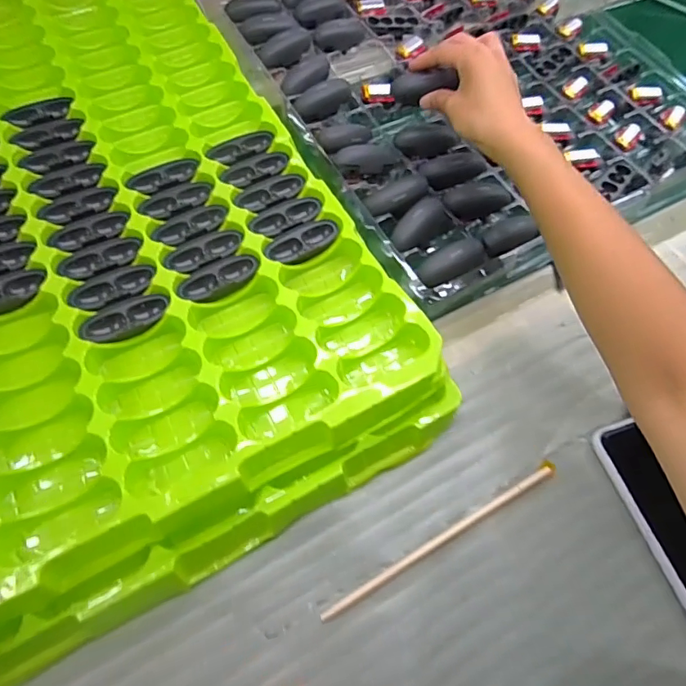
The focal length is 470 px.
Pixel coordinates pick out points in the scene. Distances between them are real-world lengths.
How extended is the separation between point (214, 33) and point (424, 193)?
281mm

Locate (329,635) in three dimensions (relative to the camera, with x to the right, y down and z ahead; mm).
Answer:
(-9, 186, 307)

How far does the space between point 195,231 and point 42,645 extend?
301 mm

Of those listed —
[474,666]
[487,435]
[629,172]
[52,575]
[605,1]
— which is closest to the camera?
[52,575]

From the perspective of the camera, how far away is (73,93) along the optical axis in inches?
17.23

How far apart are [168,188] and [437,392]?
0.290 metres

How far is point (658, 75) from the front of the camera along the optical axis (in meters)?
0.556

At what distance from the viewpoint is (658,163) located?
49.5cm

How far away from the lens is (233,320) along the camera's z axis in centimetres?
37.7

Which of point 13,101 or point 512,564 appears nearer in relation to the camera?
point 512,564

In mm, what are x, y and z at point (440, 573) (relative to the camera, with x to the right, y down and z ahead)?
(66, 156, 329)

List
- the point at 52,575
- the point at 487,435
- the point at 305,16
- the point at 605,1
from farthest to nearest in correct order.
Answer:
the point at 605,1, the point at 305,16, the point at 487,435, the point at 52,575

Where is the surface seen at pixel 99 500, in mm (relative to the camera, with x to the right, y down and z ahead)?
(-154, 100, 299)

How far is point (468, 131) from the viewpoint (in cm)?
38.8

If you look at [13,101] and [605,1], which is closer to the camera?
[13,101]

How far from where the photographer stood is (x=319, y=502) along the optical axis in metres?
0.326

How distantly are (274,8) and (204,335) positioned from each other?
0.431 m

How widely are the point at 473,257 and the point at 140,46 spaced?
39.7cm

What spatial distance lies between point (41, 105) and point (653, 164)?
0.613 m

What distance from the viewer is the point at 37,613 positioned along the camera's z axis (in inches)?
10.91

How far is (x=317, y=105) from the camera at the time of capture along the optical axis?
1.574 feet

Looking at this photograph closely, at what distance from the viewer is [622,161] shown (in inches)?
19.23
